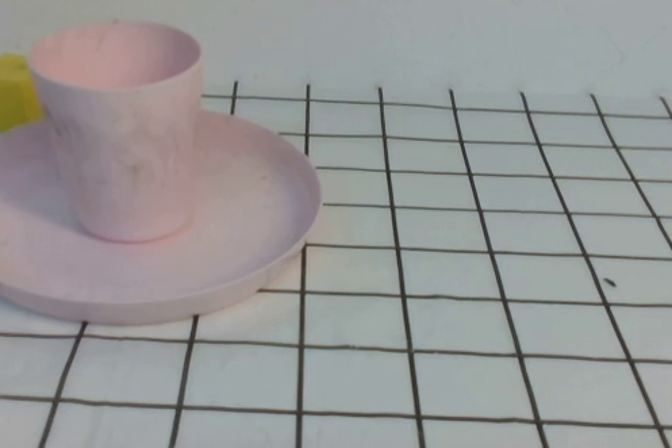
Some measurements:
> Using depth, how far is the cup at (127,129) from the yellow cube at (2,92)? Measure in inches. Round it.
It's about 7 in.
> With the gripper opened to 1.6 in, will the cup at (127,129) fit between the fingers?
No
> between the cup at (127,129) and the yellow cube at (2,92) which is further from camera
It would be the yellow cube.
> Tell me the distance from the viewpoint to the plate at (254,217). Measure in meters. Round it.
The camera is 0.46 m from the plate at (254,217).
